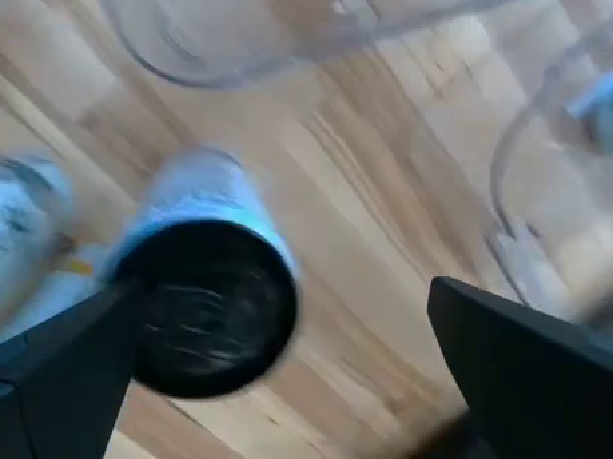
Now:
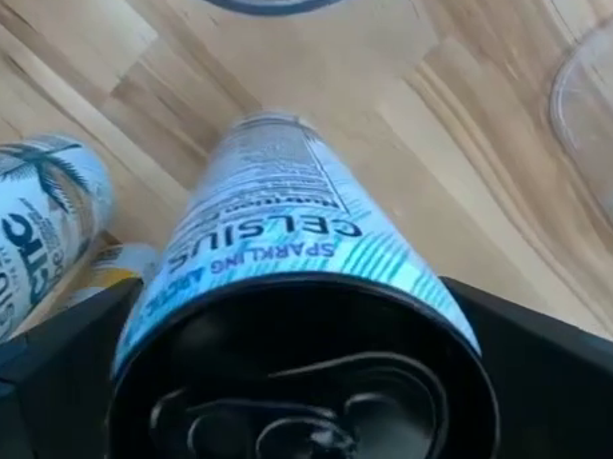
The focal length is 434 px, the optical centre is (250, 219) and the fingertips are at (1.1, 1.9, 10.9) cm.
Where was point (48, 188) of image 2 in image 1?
[30, 192]
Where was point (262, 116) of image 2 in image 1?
[199, 149]
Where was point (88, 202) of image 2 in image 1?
[57, 206]
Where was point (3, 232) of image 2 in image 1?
[2, 218]
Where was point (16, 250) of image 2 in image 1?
[11, 231]
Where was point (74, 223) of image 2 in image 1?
[47, 220]
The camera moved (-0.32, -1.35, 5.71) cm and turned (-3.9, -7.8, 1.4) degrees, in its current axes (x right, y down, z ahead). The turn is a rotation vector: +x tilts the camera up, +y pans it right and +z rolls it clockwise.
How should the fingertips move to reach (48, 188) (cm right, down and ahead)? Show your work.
In image 1: (30, 192)
Lens distortion: small
With the camera's turn undone = (30, 192) rotated by (3.9, 7.8, -1.4) degrees = (98, 169)
Shift in x = 98 - 48 = 50 px
Pixels from centre = 98 - 250 = -152 px
Depth = (focal length * move right - pixels from centre * move ahead) / shift = (434 * (-0.32) - (-152) * 5.71) / 50 = (-138.88 - (-867.92)) / 50 = 729.04 / 50 = 14.6 cm
Right of the camera = (x - centre x) * depth / focal length = (48 - 250) * 14.6 / 434 = -6.8 cm
Down from the camera = (y - centre y) * depth / focal length = (188 - 219) * 14.6 / 434 = -1.0 cm
Offset = (right, down, depth) - fingertips = (-6.8, -1.0, 14.6) - (1.1, 1.9, 10.9) = (-7.9, -2.9, 3.7) cm
Between the fingers? no
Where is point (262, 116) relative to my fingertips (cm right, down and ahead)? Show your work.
In image 1: (199, 149)
Lens distortion: small
With the camera's turn undone = (199, 149) rotated by (3.9, 7.8, -1.4) degrees = (256, 119)
Shift in x = 256 - 262 = -6 px, too small to triangulate
Depth by eye ~ 18.9 cm
Right of the camera = (x - centre x) * depth / focal length = (262 - 250) * 18.9 / 434 = 0.5 cm
Down from the camera = (y - centre y) * depth / focal length = (116 - 219) * 18.9 / 434 = -4.5 cm
Offset = (right, down, depth) - fingertips = (0.5, -4.5, 18.9) - (1.1, 1.9, 10.9) = (-0.6, -6.4, 8.0) cm
Between the fingers? no
